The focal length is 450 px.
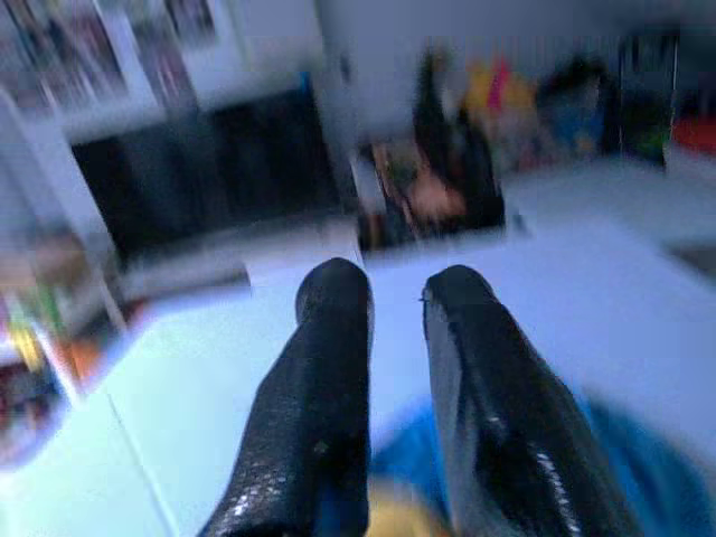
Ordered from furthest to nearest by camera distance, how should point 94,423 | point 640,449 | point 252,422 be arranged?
1. point 94,423
2. point 640,449
3. point 252,422

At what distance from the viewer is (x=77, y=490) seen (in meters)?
0.392

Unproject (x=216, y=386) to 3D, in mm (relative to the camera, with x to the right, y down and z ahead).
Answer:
(-150, 129, 487)

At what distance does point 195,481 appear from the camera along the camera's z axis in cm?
37.4

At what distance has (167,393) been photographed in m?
0.495

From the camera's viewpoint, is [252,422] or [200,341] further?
[200,341]

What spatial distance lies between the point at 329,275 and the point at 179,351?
20.77 inches

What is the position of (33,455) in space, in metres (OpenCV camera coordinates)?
(-0.313, 0.184, 0.444)

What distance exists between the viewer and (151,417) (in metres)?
0.462

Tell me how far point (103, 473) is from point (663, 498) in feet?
1.398

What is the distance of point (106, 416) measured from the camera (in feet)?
1.570

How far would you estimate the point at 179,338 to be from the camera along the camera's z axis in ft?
1.967

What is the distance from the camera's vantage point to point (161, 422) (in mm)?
452

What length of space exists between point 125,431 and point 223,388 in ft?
0.321

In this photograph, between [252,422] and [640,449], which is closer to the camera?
[252,422]

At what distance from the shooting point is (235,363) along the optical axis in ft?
1.700

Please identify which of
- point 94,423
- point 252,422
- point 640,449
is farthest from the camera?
point 94,423

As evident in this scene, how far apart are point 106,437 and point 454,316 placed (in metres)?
0.480

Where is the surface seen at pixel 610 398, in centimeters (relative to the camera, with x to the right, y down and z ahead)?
(20.0, 10.5, 36.1)

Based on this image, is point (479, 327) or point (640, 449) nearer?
point (479, 327)

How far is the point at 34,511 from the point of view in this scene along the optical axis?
0.381m

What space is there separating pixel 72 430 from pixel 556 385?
0.538 meters

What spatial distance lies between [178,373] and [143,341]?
0.122 meters
